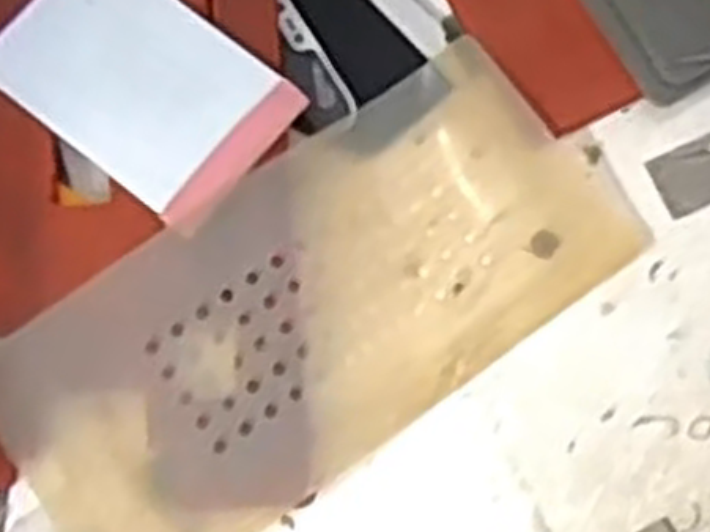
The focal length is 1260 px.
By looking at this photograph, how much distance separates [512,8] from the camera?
0.36 m

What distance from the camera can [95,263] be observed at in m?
0.34

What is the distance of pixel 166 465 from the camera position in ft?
1.06

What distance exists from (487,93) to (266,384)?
10.2 cm

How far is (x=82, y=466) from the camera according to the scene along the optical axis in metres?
0.33

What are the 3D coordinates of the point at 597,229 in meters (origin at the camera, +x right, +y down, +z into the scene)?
(0.066, -0.010, 0.342)

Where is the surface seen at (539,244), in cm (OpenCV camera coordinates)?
(5.0, -0.6, 34.2)

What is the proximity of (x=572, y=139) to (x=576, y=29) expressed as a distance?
31mm

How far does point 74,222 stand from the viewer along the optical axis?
1.110ft

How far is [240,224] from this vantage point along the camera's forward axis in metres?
0.34

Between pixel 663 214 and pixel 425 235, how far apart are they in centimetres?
6.5

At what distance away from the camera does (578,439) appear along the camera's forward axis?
1.076 ft

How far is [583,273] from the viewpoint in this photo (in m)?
0.34

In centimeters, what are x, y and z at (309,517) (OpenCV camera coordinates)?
(-1.2, 6.5, 32.7)

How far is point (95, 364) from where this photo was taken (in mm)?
330

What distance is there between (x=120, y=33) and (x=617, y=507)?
185 mm

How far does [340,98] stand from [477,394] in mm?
91

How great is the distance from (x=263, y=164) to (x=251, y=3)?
1.88 inches
